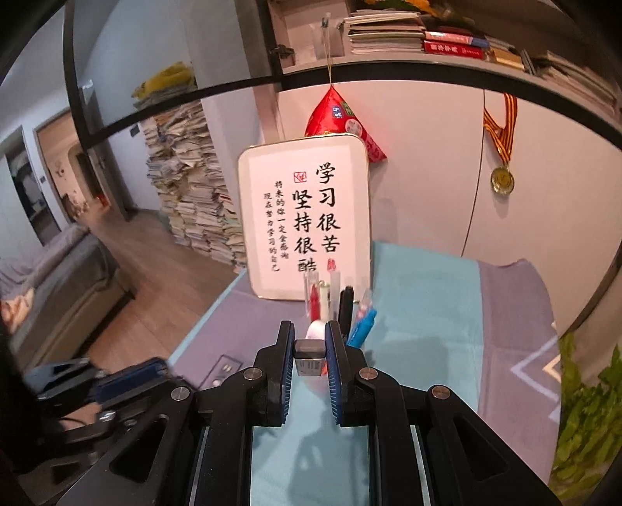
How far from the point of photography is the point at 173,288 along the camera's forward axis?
127.9 cm

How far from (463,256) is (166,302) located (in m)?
1.426

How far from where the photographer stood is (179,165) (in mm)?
1011

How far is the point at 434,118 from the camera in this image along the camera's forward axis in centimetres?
39.5

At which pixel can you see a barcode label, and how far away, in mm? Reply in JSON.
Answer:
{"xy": [310, 366], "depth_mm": 115}

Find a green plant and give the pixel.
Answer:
[587, 409]

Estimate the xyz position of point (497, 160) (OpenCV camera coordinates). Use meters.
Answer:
(0.417, -0.233, 0.367)

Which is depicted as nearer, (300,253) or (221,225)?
(300,253)

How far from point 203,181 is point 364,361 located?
1.123m

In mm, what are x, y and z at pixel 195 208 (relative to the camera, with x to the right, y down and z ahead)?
(-626, -318, 1188)

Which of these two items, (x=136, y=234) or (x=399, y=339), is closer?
(x=399, y=339)

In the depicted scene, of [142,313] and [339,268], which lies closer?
[339,268]

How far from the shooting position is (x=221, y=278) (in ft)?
4.176

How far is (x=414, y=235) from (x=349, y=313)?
49.0 centimetres

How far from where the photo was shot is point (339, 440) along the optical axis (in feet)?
0.699

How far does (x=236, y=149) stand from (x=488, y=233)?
0.754m

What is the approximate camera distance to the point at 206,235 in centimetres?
129.3

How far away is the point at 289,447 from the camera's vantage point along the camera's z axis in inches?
8.34

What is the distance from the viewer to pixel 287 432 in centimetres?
22.8
